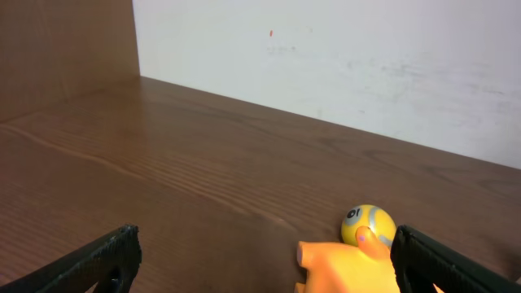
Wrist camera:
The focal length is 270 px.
<question>How far across, left or right, is the yellow ball from the jaws? Measure in cm.</question>
<answer>Right by 11.2 centimeters</answer>
<question>How far ahead, along the approach direction, is the yellow ball from the gripper fingers? Measure in cm.</question>
<answer>~15.0 centimeters</answer>
